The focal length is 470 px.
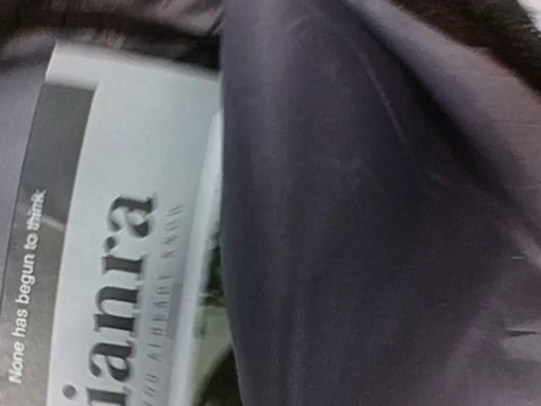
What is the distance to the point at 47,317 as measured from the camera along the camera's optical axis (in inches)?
5.22

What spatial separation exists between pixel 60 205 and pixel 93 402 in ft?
0.205

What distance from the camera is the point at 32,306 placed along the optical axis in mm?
132

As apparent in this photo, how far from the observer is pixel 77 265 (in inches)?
5.39

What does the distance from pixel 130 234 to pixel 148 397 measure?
52 mm

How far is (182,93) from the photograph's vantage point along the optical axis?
0.151 meters

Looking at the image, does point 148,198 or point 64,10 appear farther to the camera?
point 64,10

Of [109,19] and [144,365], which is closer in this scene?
[144,365]

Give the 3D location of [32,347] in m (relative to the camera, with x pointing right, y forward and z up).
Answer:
(-0.075, 0.130, -0.044)

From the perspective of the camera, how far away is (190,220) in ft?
0.485

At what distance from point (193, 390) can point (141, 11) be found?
0.489 ft

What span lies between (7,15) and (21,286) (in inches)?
4.86

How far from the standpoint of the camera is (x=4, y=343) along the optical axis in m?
0.127

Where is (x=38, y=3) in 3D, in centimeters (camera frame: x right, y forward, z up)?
(-10.3, 18.0, 8.9)

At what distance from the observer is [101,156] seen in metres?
0.142

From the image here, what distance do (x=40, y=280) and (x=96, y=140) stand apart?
0.047m

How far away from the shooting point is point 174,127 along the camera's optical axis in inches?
5.89

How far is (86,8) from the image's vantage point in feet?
0.596

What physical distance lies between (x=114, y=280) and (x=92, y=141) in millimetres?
44

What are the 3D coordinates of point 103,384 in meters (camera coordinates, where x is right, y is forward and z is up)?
(-0.053, 0.134, -0.056)

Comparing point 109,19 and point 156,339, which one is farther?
point 109,19
